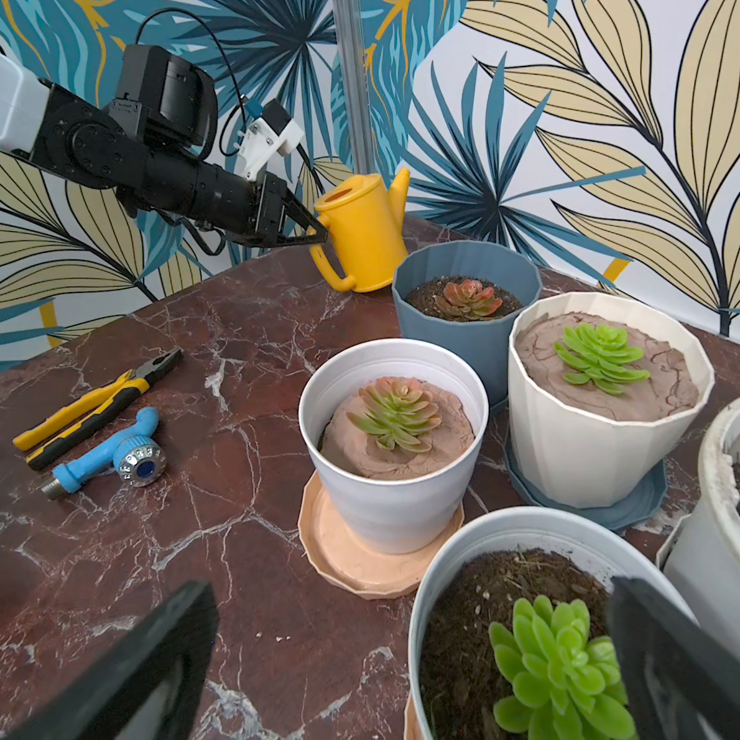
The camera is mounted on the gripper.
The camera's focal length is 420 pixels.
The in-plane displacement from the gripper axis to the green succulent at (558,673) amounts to 6 cm to the right and 10 cm down.
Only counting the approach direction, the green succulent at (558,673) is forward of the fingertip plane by 4 cm.
